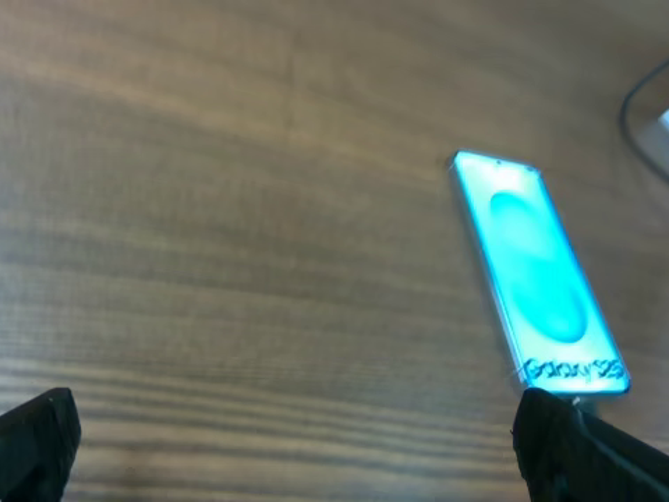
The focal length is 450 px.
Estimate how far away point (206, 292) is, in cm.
17.4
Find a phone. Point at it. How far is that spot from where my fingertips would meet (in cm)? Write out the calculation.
Where the fingertips would meet: at (297, 411), depth ≈ 9.5 cm
Phone: at (566, 354), depth ≈ 21.9 cm
Forward = object depth - fingertip depth = 21.9 - 9.5 = 12.4 cm
Right of the fingertips ≈ 13.1 cm
Down from the fingertips ≈ 1.7 cm
Straight-line distance = √(forward² + right² + down²) = √(12.4² + 13.1² + 1.7²) = 18.1 cm
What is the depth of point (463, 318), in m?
0.217
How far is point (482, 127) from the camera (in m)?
0.312
